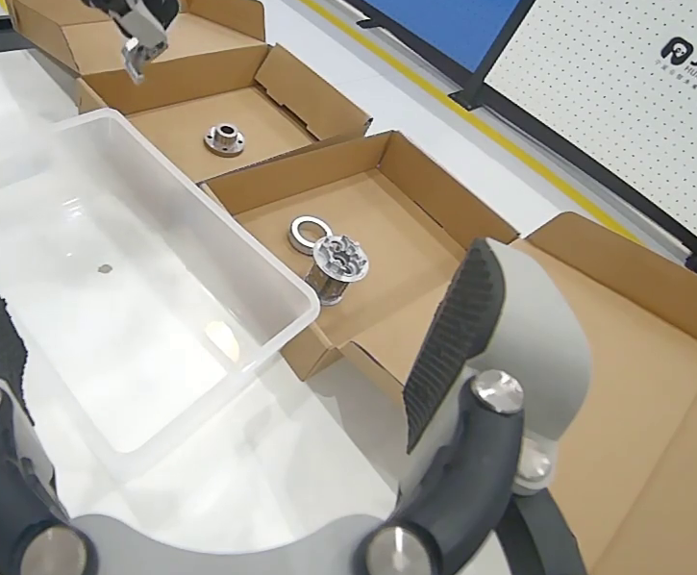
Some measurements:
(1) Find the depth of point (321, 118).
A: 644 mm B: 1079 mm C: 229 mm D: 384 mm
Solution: A
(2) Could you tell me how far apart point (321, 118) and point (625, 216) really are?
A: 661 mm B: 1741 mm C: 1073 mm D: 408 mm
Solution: B
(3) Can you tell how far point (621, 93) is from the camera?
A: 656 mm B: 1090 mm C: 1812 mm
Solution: C
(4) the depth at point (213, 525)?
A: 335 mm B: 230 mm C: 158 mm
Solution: A
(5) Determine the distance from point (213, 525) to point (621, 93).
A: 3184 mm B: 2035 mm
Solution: B
